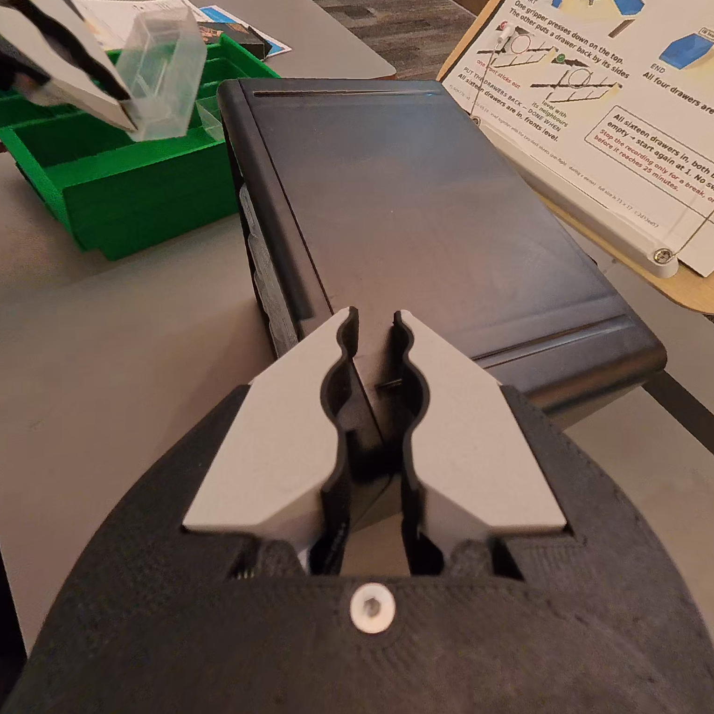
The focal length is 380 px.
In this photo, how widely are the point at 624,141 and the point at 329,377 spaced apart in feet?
1.111

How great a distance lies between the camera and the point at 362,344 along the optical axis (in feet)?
0.489

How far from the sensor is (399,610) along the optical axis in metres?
0.051

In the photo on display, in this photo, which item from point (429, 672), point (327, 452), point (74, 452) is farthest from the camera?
point (74, 452)

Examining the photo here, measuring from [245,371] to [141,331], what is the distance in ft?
0.370

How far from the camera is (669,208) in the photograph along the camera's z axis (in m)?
0.270

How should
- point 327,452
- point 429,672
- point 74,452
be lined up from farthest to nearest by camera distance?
1. point 74,452
2. point 327,452
3. point 429,672

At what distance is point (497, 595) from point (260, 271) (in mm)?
258

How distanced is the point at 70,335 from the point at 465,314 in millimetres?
386

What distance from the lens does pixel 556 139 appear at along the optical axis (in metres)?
0.305

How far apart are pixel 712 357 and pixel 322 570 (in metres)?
0.527

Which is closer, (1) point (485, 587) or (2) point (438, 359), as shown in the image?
(1) point (485, 587)

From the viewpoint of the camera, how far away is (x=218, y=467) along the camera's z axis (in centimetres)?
7.5

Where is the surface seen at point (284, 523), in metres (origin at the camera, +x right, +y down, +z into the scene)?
(-0.012, 0.029, 0.066)

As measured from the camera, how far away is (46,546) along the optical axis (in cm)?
29.0

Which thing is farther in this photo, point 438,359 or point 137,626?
point 438,359

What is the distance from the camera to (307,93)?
24.0 centimetres

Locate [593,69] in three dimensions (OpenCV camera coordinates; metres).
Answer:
(0.196, -0.237, 0.293)

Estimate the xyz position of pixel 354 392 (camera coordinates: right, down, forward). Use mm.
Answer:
(0, 13, 138)

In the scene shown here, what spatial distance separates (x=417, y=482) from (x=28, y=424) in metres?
0.387

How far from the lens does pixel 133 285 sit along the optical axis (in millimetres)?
413

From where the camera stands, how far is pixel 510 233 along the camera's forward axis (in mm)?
194
